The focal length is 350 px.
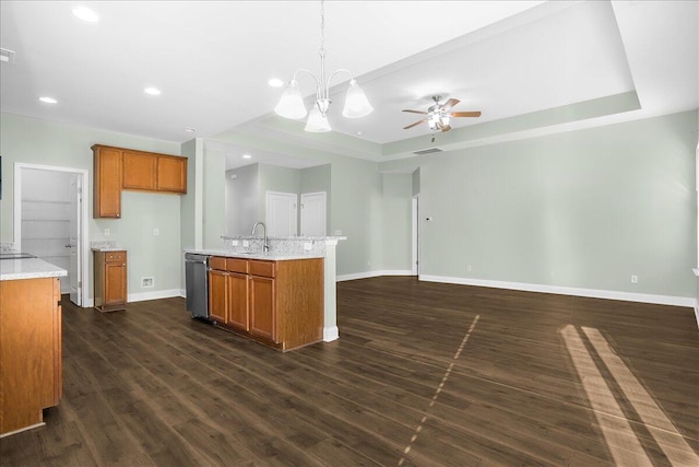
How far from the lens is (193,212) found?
583 centimetres

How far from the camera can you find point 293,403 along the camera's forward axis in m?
2.30

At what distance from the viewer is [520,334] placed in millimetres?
3846

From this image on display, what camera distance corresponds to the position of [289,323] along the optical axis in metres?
3.37

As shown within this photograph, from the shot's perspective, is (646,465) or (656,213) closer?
(646,465)

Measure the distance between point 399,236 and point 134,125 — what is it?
6.17 metres

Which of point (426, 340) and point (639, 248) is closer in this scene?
point (426, 340)

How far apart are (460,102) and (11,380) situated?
580 centimetres

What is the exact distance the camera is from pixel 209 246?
6.26 m

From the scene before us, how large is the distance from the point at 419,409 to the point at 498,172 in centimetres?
589

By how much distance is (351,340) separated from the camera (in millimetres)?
3641

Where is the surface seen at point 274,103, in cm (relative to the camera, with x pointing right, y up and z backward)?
(-94, 163, -440)

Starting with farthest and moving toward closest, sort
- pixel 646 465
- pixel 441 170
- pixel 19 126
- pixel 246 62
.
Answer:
pixel 441 170 → pixel 19 126 → pixel 246 62 → pixel 646 465

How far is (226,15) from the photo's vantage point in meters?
2.59

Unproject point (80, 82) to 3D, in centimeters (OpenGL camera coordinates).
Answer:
(-285, 160, -371)

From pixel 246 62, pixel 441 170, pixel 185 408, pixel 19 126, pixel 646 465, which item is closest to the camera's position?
pixel 646 465

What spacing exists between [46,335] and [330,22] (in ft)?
9.25

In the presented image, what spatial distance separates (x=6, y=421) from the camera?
1.94 metres

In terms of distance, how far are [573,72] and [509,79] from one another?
761mm

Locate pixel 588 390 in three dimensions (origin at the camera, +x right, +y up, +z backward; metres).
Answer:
(1.68, -1.11, -2.46)

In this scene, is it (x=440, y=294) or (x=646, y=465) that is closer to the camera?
(x=646, y=465)

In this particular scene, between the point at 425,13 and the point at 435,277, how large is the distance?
607cm

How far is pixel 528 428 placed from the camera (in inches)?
78.6
